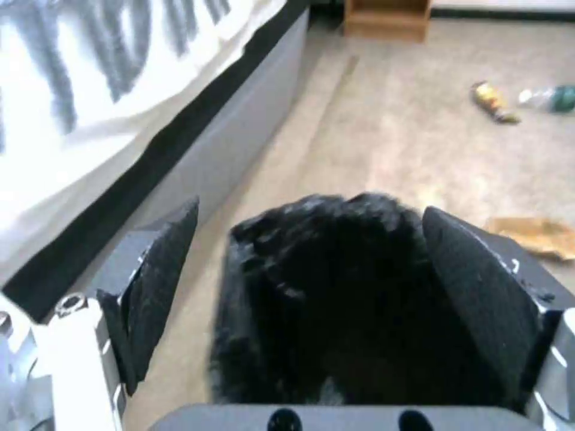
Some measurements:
Input: Report the depth value at the spot at (331, 149). In millimeters, please. Answer in JSON.
Output: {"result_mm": 909}
Input: Camera-to-spot at (282, 90) range? In millimeters, please. Answer in JSON.
Output: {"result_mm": 969}
Input: Who is nearer to the camera, the spot at (349, 149) or the spot at (436, 339)? Answer in JSON.
Output: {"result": "spot at (436, 339)"}
Input: Determine the distance from the spot at (80, 24) to the spot at (321, 341). In millimeters, please. Answer in JSON.
Output: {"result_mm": 414}
Input: how far away is the spot at (321, 341) from the camera in this shot
In millimeters, please. Answer in JSON.
Output: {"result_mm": 420}
Input: is the camera less than 200 mm away from the spot at (317, 316)
Answer in JSON.
Output: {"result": false}
